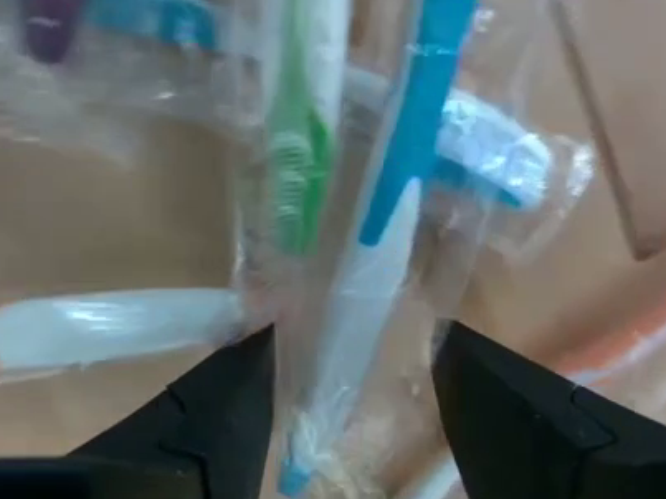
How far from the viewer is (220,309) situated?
0.112m

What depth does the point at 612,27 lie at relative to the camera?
102mm

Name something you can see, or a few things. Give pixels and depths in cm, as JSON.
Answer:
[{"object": "blue-and-white toothbrush", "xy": [375, 278], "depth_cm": 9.3}]

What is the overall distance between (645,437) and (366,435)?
0.071 m

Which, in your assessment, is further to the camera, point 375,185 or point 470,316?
point 470,316

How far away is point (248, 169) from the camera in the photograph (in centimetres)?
10.3

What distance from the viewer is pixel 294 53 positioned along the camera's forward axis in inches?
3.08

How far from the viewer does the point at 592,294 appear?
11.7 centimetres

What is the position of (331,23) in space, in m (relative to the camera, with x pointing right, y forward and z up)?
(0.000, 0.077, 0.032)

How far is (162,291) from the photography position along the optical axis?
0.360 feet

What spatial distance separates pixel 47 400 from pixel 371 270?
81 millimetres

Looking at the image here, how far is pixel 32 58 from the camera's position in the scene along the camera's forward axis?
0.095 m

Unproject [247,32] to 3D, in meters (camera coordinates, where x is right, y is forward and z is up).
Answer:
(-0.015, 0.091, 0.037)

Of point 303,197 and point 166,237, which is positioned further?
point 166,237

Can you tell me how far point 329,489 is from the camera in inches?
5.07

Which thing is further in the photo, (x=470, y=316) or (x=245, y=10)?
(x=470, y=316)

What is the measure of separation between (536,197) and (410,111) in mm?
37

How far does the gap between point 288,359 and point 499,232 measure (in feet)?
0.166
